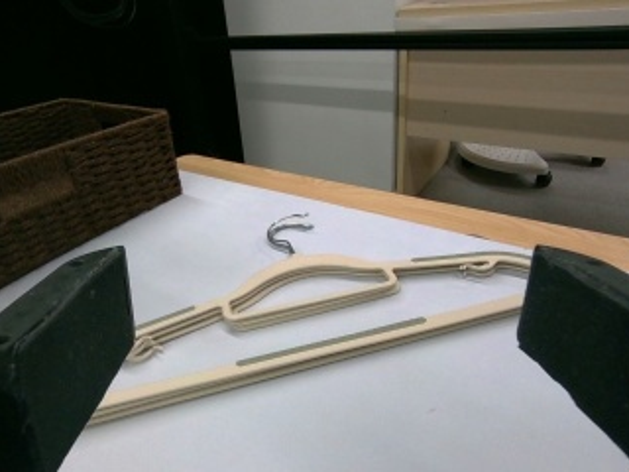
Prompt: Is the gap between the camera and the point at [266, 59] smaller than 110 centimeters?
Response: nope

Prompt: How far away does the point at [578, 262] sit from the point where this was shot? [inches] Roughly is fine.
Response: Looks like 3 inches.

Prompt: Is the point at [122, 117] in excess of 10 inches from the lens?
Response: yep

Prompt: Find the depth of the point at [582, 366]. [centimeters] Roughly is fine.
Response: Looks like 8 centimeters.

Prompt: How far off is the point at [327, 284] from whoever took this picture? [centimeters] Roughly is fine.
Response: Around 40 centimeters.

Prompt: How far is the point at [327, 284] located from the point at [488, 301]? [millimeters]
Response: It comes to 139 millimeters.

